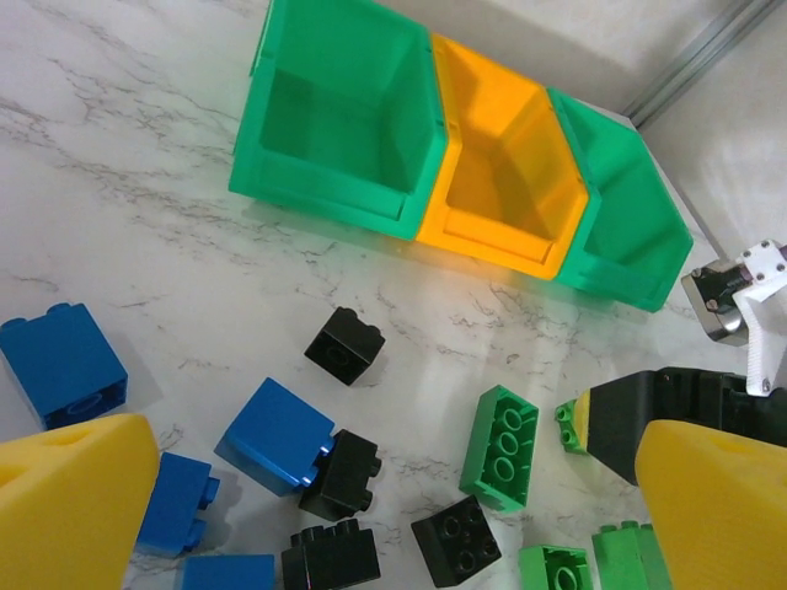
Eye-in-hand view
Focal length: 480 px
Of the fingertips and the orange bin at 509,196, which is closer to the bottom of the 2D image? the fingertips
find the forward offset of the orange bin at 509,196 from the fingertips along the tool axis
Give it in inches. roughly 13.6 inches
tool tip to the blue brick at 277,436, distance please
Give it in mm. roughly 126 millimeters
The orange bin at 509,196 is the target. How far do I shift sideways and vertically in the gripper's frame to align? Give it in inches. right: 3.8 inches, down: 2.4 inches
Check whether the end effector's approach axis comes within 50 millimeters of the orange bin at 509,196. no
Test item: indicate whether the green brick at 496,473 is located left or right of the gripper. right
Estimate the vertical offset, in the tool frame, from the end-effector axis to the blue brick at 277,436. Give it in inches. down: 3.3 inches
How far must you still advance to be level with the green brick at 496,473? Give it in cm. roughly 11.0 centimeters
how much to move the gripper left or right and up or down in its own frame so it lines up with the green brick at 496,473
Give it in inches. right: 2.1 inches, down: 5.5 inches
